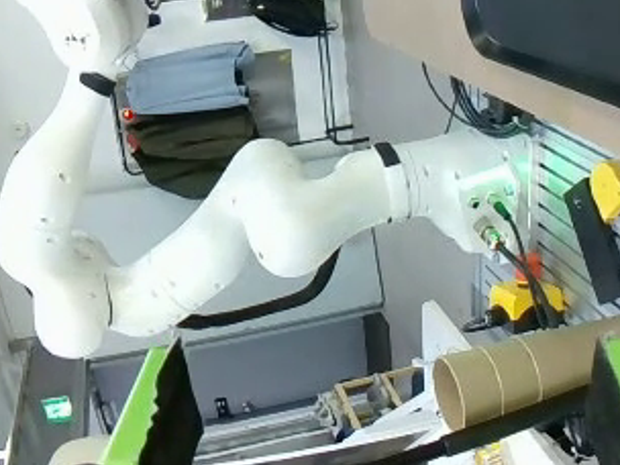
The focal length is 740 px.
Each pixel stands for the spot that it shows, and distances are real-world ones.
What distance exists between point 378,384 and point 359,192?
2.937 meters

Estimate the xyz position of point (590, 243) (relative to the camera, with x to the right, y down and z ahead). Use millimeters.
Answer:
(336, 18, 848)

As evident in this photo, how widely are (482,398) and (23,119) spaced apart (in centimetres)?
412.5

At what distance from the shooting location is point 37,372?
4.675 meters

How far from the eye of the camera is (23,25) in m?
4.073

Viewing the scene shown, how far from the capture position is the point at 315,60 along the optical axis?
448.1 centimetres

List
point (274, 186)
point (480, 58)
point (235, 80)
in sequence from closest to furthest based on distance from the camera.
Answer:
1. point (480, 58)
2. point (274, 186)
3. point (235, 80)

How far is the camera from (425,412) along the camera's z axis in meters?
1.125

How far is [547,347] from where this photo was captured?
0.757 metres

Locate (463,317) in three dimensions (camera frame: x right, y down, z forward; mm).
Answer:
(730, 412, 3480)

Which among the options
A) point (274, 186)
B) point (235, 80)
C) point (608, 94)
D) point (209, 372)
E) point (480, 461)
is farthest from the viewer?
point (209, 372)

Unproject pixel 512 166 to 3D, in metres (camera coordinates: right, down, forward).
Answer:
(0.280, -0.090, 0.995)

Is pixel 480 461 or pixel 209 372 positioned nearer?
pixel 480 461

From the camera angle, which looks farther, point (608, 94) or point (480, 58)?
point (480, 58)

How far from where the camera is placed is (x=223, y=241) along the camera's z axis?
0.979 metres

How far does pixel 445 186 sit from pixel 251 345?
417.7 cm

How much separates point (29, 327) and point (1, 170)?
1.119m

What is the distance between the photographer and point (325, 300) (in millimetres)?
4913

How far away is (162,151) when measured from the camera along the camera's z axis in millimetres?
4138

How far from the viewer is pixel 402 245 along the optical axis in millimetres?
4193

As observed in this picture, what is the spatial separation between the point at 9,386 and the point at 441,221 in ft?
14.380

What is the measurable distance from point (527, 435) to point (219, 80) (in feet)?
11.468
